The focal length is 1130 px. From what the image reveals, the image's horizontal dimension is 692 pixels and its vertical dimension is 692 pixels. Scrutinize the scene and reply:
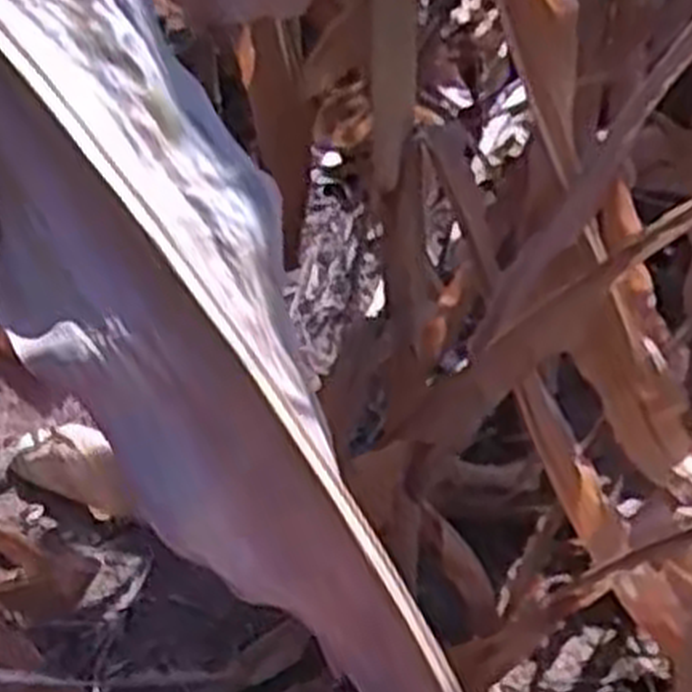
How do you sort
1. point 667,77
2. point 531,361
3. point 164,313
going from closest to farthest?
1. point 164,313
2. point 531,361
3. point 667,77

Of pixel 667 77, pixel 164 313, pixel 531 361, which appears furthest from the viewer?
pixel 667 77

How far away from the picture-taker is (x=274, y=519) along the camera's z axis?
0.216m

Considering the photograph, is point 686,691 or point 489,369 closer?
point 489,369

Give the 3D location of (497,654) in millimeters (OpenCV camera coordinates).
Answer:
(114, 233, 837)

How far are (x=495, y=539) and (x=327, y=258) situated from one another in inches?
22.89

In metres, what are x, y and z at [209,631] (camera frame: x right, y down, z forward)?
(-0.132, 0.276, 1.056)

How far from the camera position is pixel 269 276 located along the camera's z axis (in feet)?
0.808

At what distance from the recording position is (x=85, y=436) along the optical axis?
1243 mm

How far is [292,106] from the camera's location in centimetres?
88.6

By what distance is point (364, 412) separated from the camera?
0.825 metres

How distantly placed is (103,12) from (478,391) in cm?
47.4

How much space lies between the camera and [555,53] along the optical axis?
732 mm

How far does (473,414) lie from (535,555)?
0.252 metres

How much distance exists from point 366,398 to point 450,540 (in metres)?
0.120

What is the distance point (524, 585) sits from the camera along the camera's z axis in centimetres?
91.5

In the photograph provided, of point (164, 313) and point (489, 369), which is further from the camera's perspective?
point (489, 369)

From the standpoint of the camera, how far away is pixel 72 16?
10.10 inches

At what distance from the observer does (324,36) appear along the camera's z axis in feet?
3.287

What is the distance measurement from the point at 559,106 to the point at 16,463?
2.528 ft

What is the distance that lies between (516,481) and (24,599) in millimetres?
500

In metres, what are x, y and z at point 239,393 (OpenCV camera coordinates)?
(-0.021, 0.009, 0.218)
